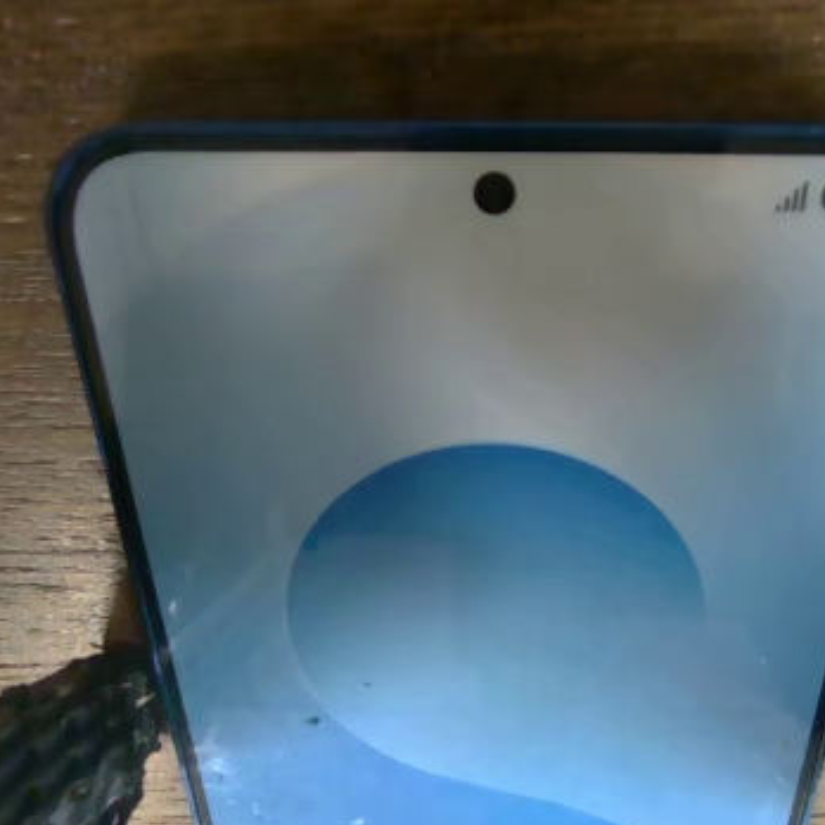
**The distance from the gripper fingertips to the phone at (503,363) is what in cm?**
4.7 centimetres.

